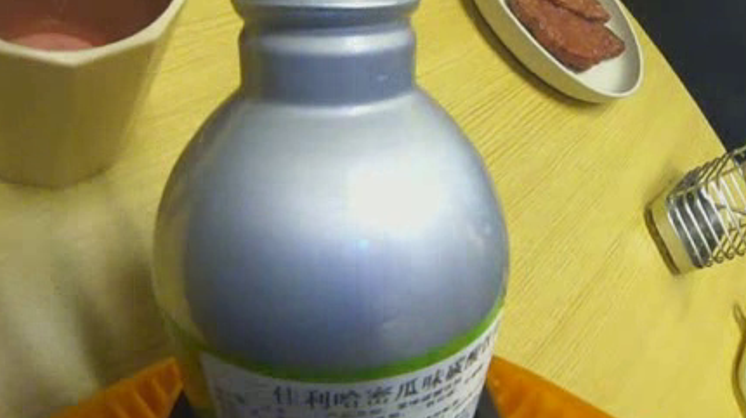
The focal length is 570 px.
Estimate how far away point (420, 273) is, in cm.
7.7
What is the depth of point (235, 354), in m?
0.079
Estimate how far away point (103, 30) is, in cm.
24.1
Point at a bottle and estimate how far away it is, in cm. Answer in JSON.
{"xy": [332, 221], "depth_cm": 7.6}
